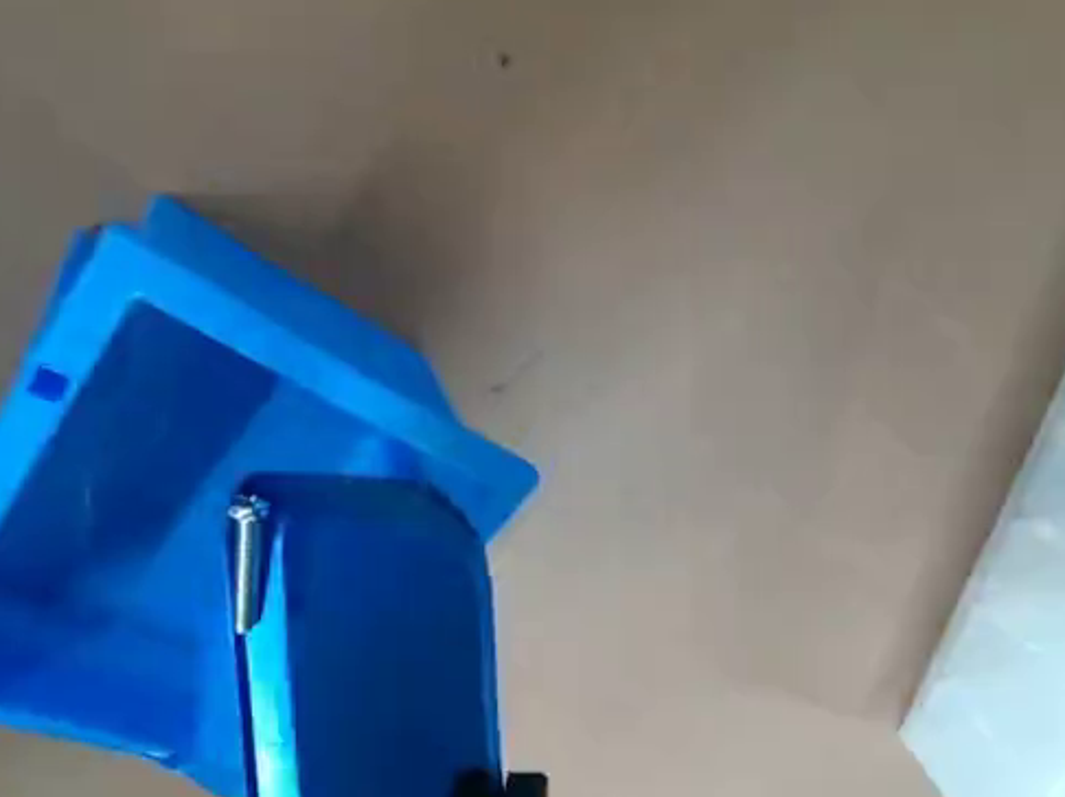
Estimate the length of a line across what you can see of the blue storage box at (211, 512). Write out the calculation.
True size: about 15.7 cm
Opposite edges: (72, 738), (340, 306)
Size in pixels = sqrt((340 - 72)^2 + (738 - 306)^2) = 508 px
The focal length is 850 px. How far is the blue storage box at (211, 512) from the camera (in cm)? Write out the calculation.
Distance = focal length * true size / size in pixels = 850 * 15.7 / 508 = 26.3 cm
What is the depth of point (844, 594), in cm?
41.0
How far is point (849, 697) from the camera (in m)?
0.463
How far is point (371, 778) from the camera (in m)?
0.156
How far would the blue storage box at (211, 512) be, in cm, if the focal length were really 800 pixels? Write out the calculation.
Distance = focal length * true size / size in pixels = 800 * 15.7 / 508 = 24.7 cm
